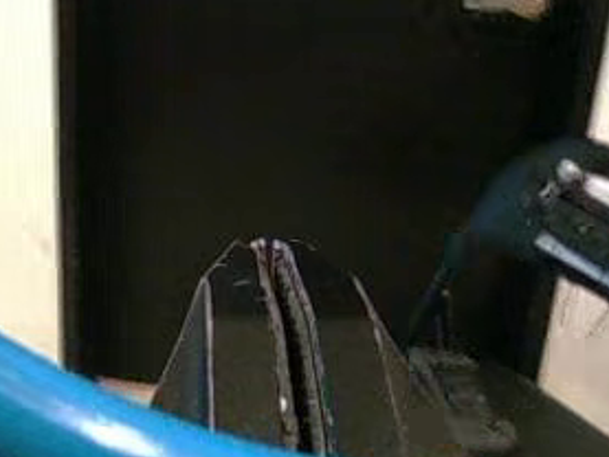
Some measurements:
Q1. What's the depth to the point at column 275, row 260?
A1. That's 9.5 centimeters.

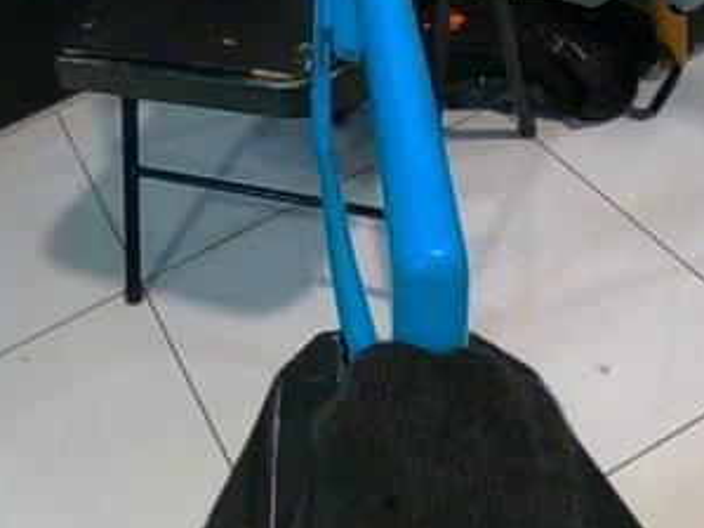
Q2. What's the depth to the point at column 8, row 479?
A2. That's 107.7 centimeters.

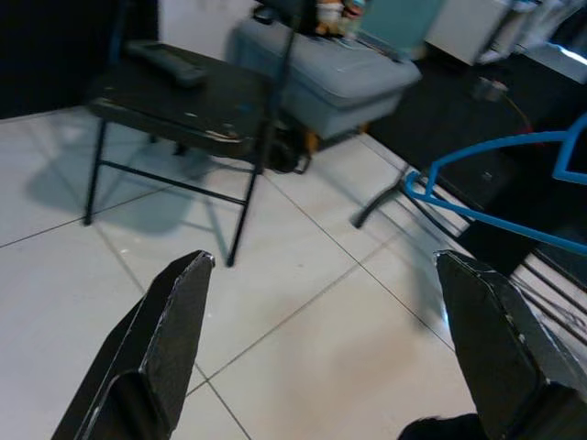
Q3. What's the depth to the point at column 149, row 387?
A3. That's 6.9 centimeters.

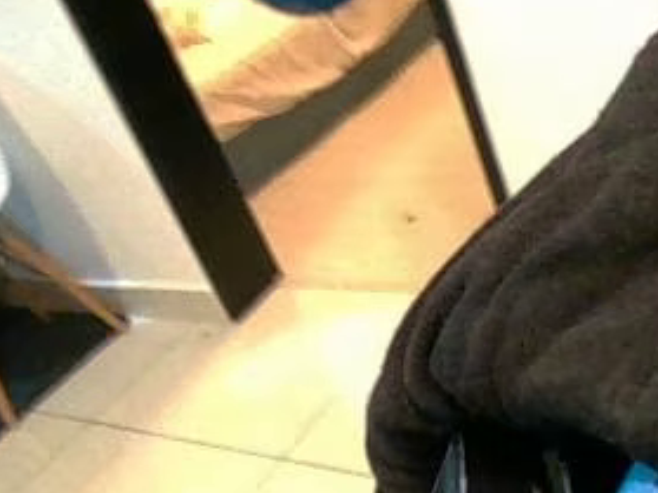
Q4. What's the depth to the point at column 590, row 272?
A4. That's 8.0 centimeters.

